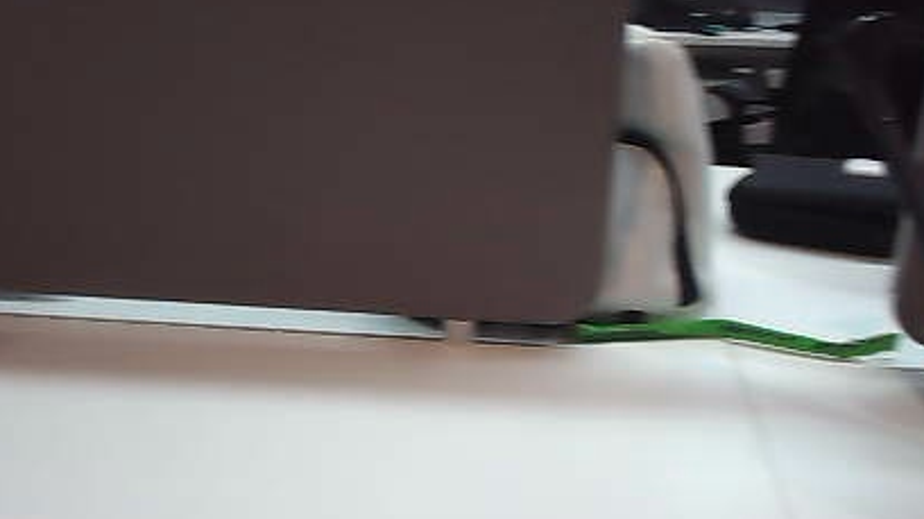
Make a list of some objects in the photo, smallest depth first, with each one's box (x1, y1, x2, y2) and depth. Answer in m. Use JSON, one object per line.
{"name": "white bag", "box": [593, 27, 722, 315], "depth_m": 0.776}
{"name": "green strap", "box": [575, 317, 897, 360], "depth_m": 0.777}

